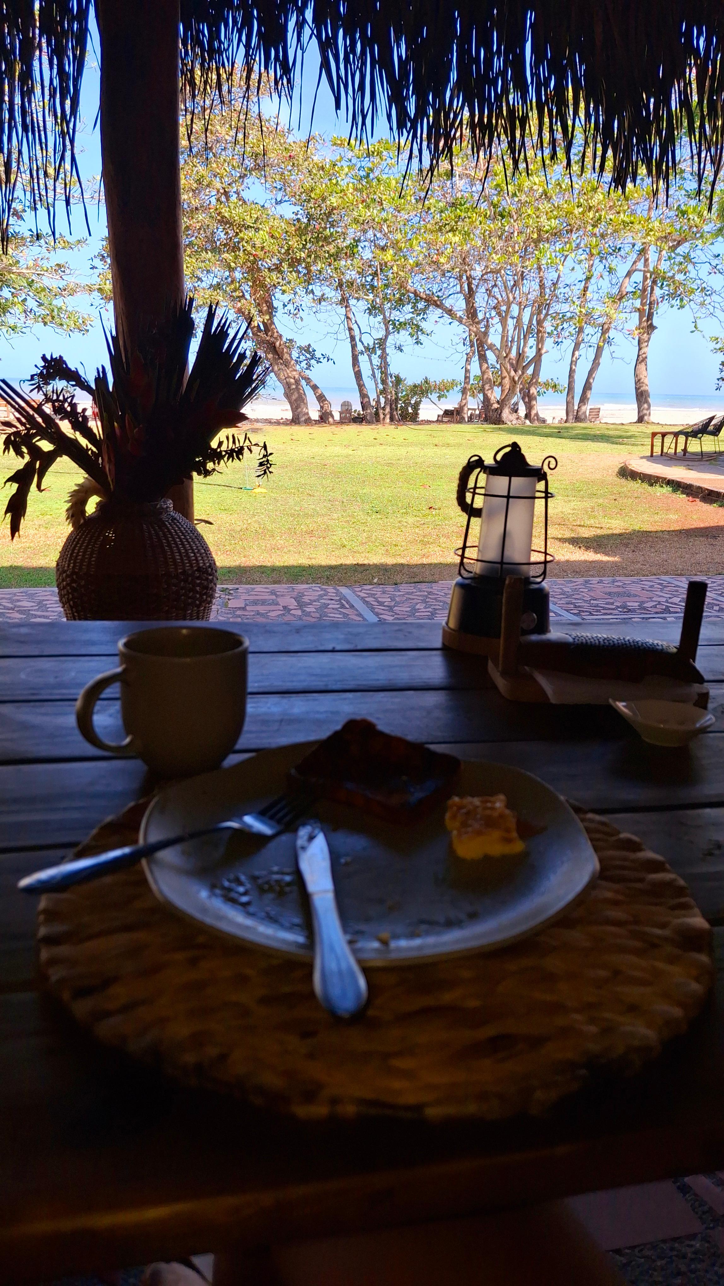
For real, which is bigger: the white plate or the woven placemat at pixel column 408, row 1015? -> The woven placemat
How much distance lies between the white plate at pixel column 368, row 866 and the butter knife at pixel column 328, row 930, point to point? -> 4.5 inches
What distance separates the butter knife from the camera? -> 24.3 inches
What's the distance to the woven placemat at pixel column 408, row 1015 from the camera position? -> 23.3 inches
From the camera, how far is the fork? -> 27.1 inches
